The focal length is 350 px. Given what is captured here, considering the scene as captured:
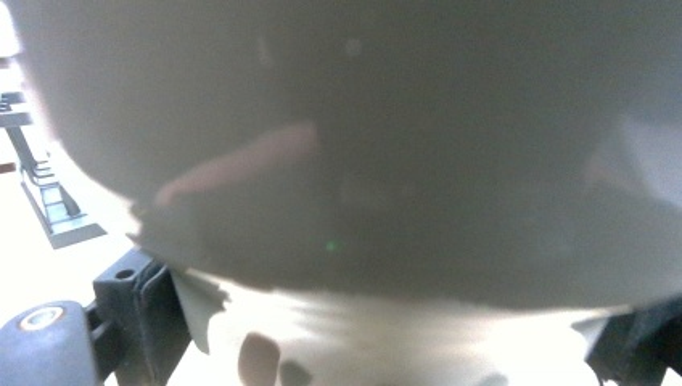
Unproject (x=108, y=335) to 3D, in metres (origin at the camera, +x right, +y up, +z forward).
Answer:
(-0.046, -0.028, 0.068)

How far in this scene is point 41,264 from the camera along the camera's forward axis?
0.247 m

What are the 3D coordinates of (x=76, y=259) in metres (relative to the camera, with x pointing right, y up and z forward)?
(-0.193, -0.048, 0.253)

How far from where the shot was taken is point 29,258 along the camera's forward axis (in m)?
0.253

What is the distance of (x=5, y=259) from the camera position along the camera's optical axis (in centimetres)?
25.1

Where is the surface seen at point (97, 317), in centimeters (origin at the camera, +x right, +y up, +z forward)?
(-5.0, -2.6, 7.1)

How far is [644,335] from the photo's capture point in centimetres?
6.8

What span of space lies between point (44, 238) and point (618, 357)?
35.1 centimetres

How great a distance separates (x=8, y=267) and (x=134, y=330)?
0.258 m

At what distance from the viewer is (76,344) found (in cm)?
6.0

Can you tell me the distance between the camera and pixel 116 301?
0.227 ft

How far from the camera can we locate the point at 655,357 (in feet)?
0.232

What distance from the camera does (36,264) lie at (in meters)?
0.247

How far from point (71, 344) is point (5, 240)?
30.3 centimetres

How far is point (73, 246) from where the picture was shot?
0.266 metres
